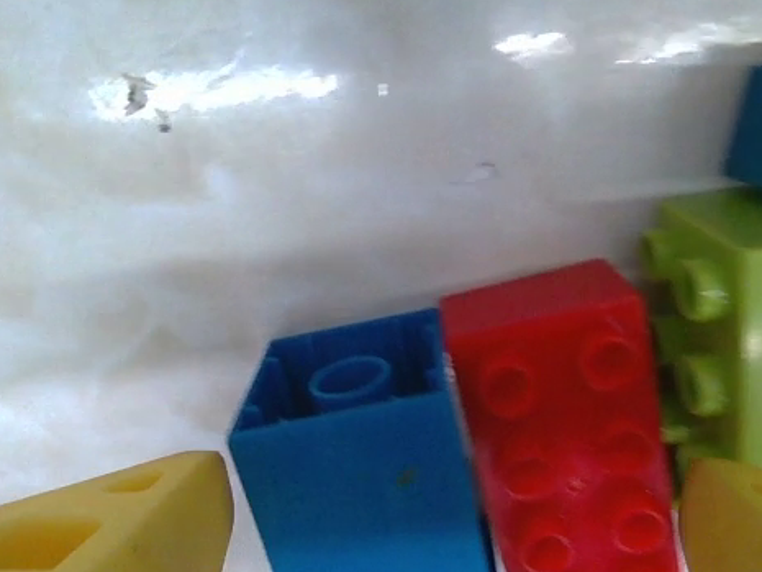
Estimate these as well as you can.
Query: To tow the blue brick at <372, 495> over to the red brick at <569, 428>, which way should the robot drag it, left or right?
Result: Right
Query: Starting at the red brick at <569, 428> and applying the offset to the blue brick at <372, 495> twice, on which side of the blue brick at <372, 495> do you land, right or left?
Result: Left
